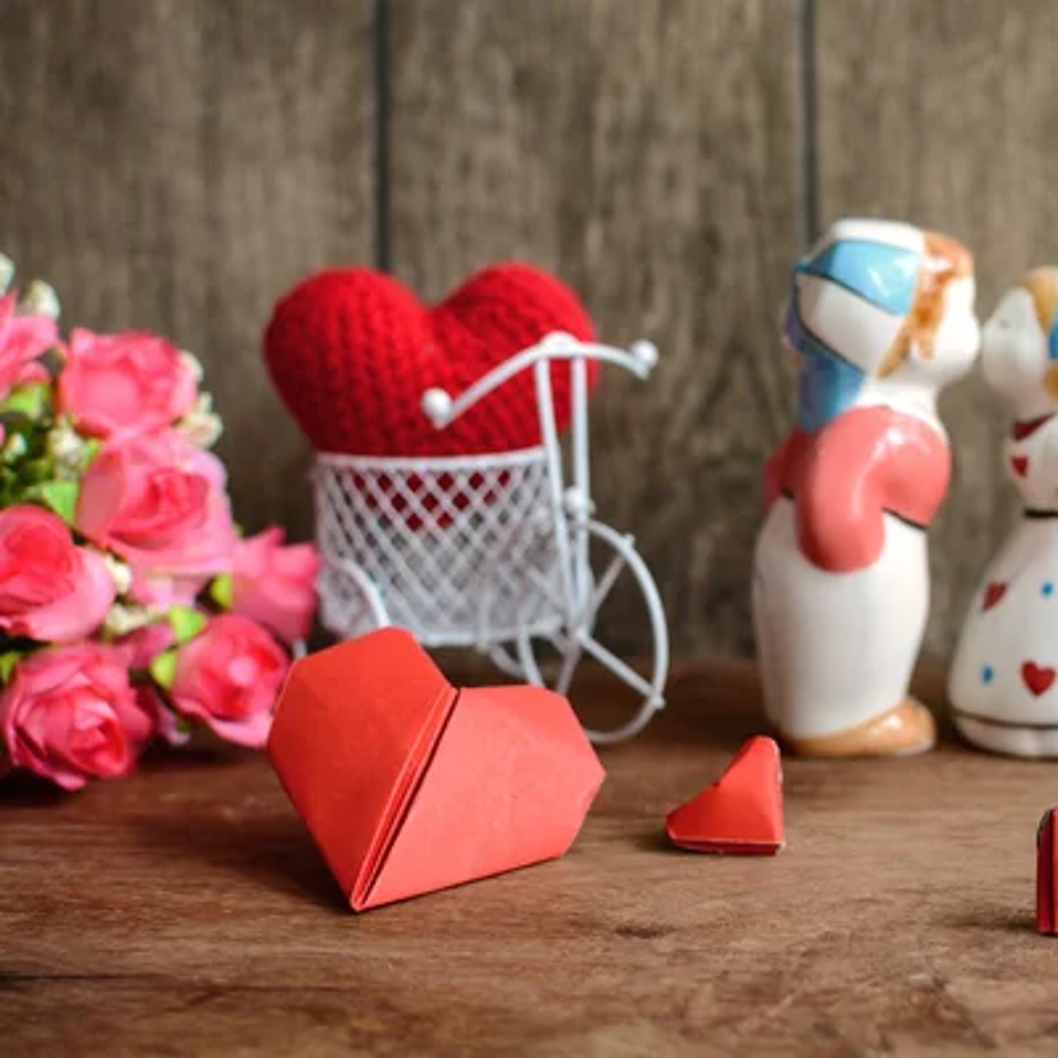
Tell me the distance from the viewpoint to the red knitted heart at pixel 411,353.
0.493 metres
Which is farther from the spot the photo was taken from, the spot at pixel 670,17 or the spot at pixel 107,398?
the spot at pixel 670,17
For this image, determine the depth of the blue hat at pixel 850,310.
0.470 metres
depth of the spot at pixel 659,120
0.550 metres
